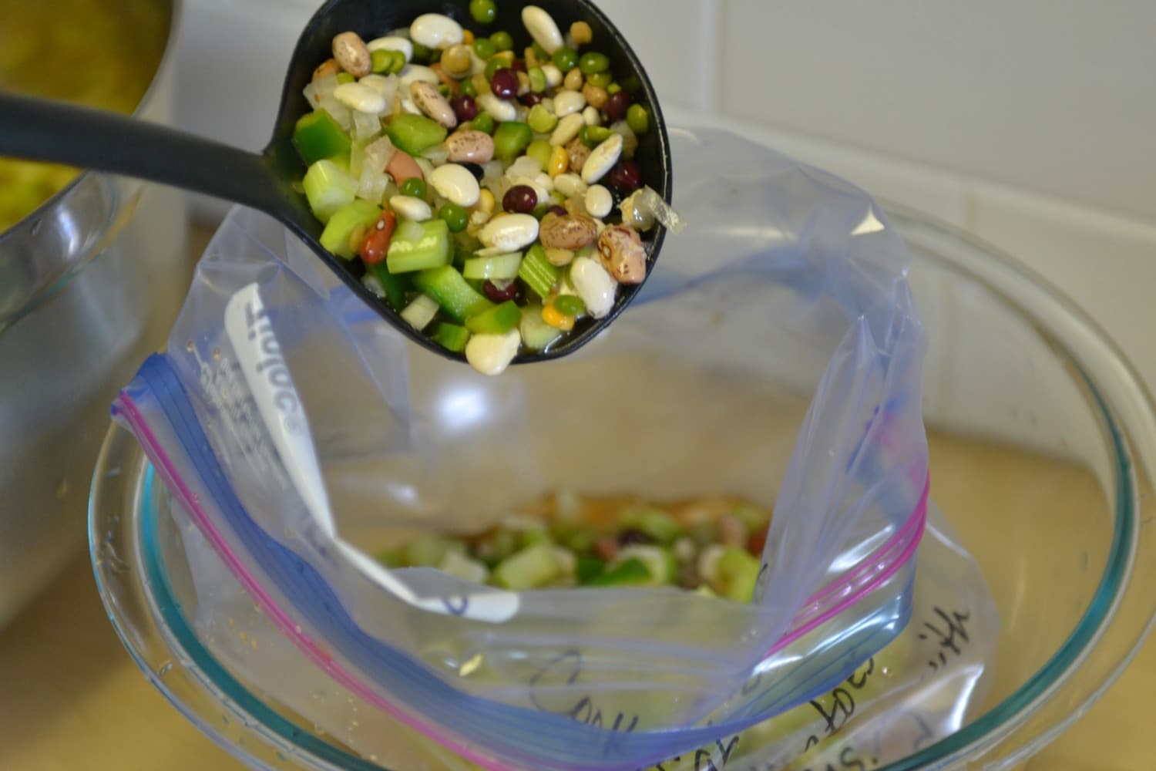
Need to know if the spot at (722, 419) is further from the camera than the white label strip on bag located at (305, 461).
yes
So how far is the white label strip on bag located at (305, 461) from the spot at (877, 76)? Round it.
around 0.17 metres
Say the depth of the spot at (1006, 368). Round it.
around 0.44 metres
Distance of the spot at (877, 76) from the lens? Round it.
around 0.44 metres
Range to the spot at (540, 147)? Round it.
around 0.41 metres
